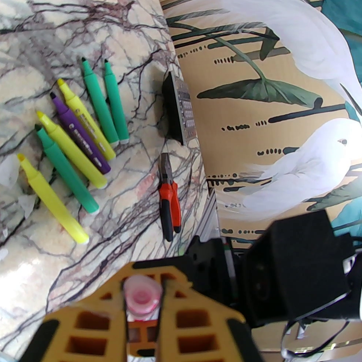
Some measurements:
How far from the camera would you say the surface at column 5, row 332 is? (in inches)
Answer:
about 6 inches
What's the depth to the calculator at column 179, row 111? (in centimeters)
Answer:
about 43 centimeters
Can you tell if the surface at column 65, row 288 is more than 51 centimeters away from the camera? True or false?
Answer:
false
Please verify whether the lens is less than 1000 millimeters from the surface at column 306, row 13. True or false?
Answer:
true
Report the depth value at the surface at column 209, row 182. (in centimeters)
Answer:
about 78 centimeters
